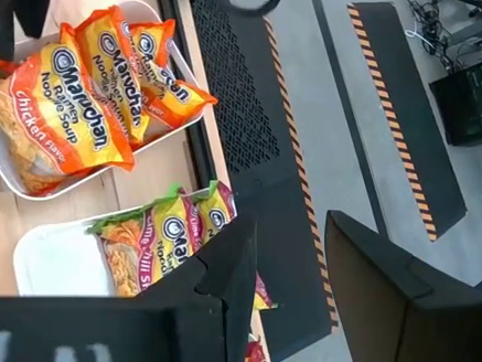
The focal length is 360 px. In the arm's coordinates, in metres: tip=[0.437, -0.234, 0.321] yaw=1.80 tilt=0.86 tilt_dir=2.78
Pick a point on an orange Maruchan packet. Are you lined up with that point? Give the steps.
Orange Maruchan packet: at (103, 31)
Where the gripper would land if lowered straight down: (99, 267)
Offset right in the image: about -0.040 m
Offset up in the image: about 0.207 m
Image right, in the arm's axes = (cos(yaw), sin(yaw)) = (cos(1.80), sin(1.80)) = (-0.227, 0.974)
Image up, in the arm's axes = (-sin(yaw), cos(yaw)) = (-0.974, -0.227)
Move = offset right * image right + offset up * image up = -0.040 * (-0.227, 0.974) + 0.207 * (-0.974, -0.227) = (-0.193, -0.086) m
New position = tip + move = (0.437, -0.234) + (-0.193, -0.086) = (0.244, -0.320) m
Length of the move = sqrt((-0.193)^2 + (-0.086)^2) = 0.211 m
Lined up (within 0.02 m)? 0.211 >= 0.02, so no
